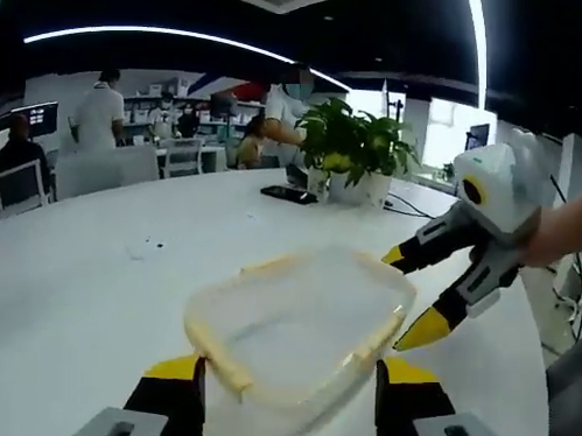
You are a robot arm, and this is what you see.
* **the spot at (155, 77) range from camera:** 4361 millimeters
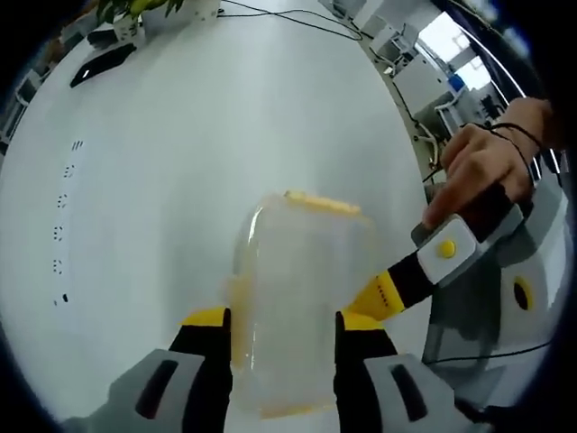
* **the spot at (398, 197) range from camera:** 267 millimeters
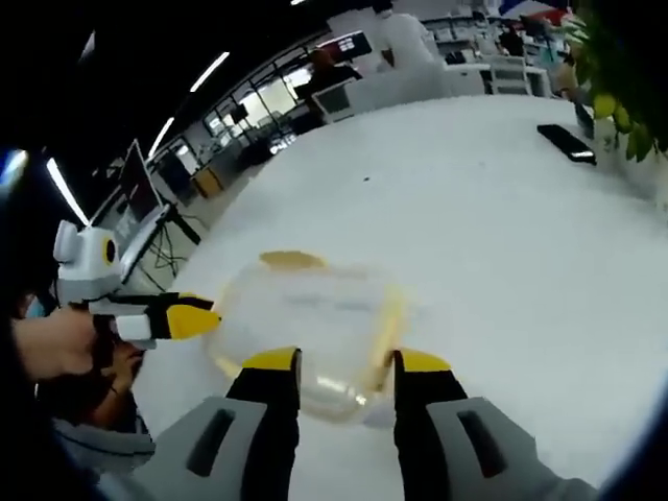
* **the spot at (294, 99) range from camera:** 4334 millimeters
